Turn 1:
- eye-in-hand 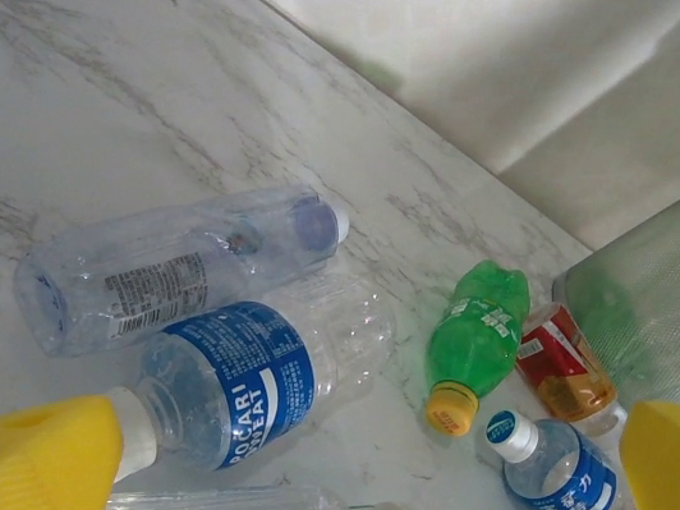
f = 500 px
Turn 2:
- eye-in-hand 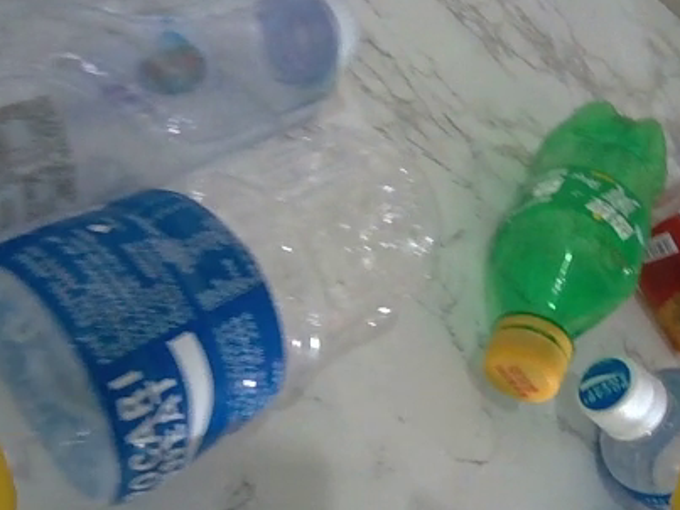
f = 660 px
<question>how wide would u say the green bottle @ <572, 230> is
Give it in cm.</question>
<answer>about 6.0 cm</answer>
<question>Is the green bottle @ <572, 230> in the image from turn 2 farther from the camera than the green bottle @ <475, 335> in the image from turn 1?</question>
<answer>no</answer>
